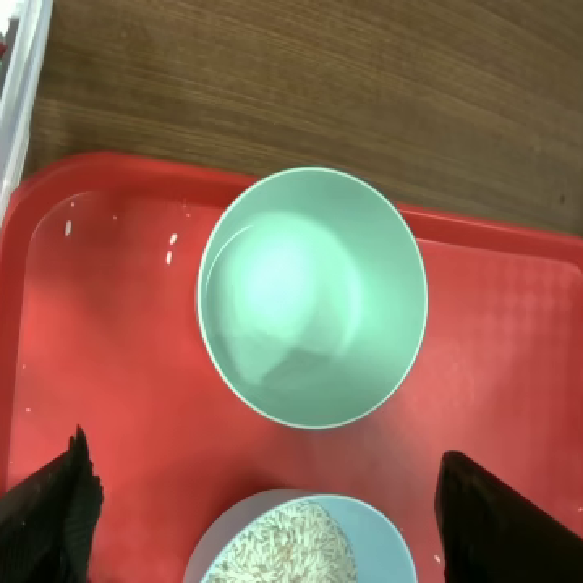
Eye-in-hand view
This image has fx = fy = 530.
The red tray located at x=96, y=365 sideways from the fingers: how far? Looks like 80 millimeters left.
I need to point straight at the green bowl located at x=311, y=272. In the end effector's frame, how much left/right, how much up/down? You'd move 25 millimeters right and 46 millimeters down.
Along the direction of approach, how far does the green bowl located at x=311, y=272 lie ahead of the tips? The green bowl located at x=311, y=272: 197 millimeters.
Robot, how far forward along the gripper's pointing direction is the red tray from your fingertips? Approximately 136 millimeters.
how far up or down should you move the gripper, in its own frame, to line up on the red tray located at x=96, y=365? Move 67 millimeters down.
